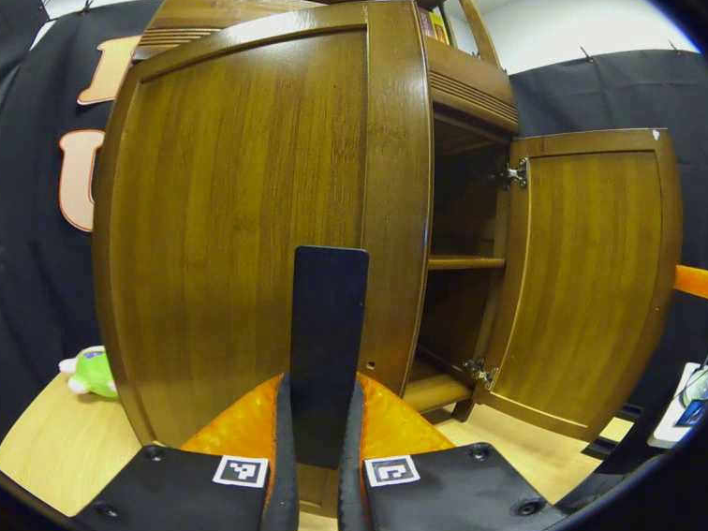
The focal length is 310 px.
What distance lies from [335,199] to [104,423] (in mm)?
595

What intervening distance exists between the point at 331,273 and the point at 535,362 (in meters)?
0.454

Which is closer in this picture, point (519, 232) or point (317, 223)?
point (317, 223)

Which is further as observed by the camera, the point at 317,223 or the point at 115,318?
the point at 115,318

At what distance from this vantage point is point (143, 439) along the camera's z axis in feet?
0.793

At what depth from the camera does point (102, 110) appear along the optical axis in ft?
1.554

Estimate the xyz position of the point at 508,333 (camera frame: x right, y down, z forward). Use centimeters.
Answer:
(25.7, 13.0, 43.6)

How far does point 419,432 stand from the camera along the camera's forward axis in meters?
0.087

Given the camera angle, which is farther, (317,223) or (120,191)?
(120,191)

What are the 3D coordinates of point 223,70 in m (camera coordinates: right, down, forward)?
(-0.083, -0.148, 0.146)

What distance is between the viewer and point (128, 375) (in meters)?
0.218

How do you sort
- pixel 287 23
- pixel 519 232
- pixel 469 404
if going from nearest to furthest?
pixel 287 23 < pixel 519 232 < pixel 469 404

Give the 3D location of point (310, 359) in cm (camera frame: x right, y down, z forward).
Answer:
(-1.6, 4.1, 10.9)

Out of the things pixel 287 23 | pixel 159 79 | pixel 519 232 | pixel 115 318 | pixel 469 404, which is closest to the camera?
pixel 287 23

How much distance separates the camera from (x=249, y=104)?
146 mm

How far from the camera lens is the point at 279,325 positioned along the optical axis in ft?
0.535

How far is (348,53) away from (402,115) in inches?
2.31

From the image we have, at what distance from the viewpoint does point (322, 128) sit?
0.145 metres

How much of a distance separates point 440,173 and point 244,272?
0.544m

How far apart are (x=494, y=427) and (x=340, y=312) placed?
24.19 inches

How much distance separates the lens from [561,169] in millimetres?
340

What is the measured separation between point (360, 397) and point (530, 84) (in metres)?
1.323

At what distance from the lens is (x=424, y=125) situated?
132mm
